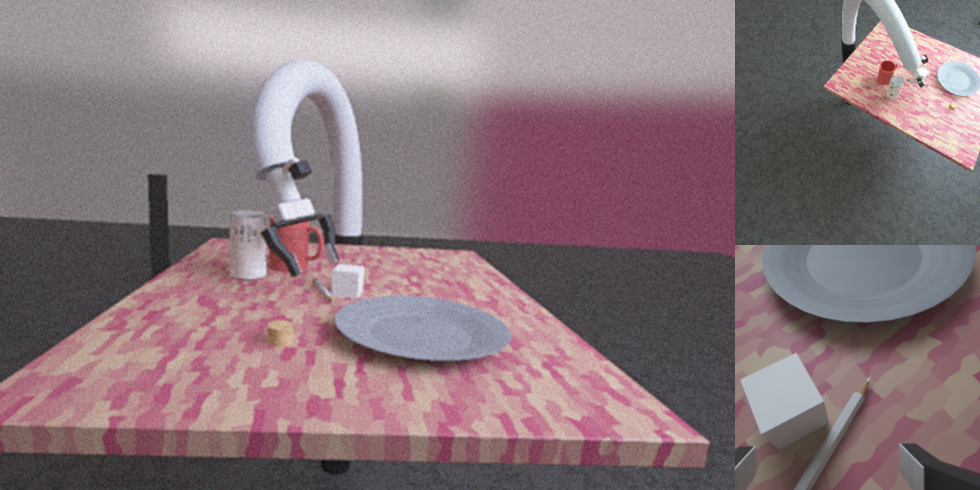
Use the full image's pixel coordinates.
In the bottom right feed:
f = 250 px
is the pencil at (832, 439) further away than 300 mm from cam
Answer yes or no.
No.
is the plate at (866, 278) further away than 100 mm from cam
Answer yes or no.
Yes.
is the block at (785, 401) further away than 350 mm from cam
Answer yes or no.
No.
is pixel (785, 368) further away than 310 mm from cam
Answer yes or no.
No.
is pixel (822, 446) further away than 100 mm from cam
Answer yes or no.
Yes.
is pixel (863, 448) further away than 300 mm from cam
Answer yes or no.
No.
